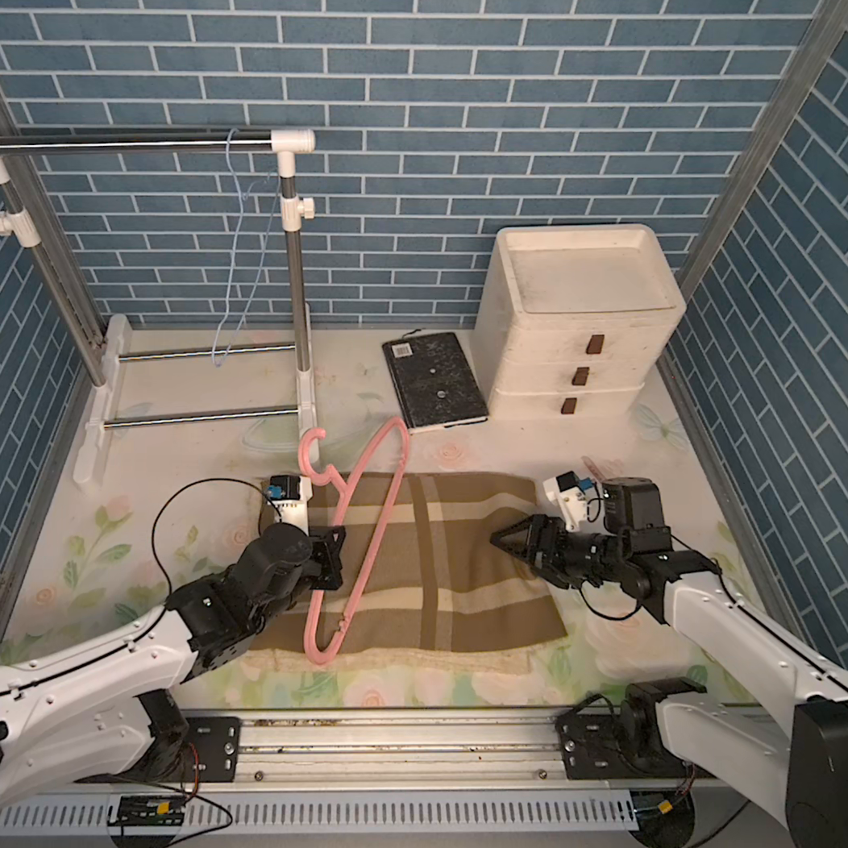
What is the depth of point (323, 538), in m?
0.724
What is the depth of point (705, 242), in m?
1.082
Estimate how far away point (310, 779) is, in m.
0.739
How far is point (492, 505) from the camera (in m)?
0.928
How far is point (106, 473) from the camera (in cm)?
101.2
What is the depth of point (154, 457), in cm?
103.9
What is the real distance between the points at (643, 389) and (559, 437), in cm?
16.8
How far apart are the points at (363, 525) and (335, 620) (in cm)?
15.4
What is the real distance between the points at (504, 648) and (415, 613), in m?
0.125
